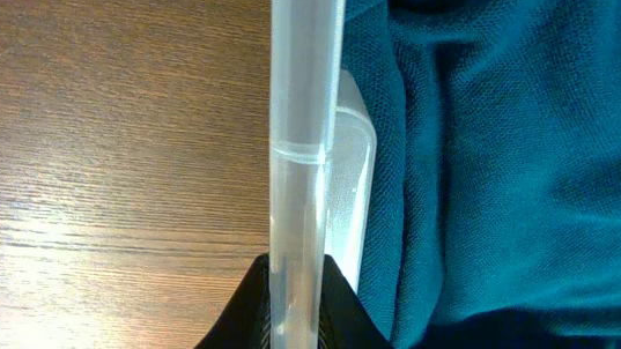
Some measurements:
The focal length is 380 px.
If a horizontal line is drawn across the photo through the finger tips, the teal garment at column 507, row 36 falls above it.
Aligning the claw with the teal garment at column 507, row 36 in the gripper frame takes 10.0 cm to the right and 3.9 cm up.
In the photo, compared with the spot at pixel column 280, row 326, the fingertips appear higher.
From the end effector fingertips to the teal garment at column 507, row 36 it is 15.4 cm.
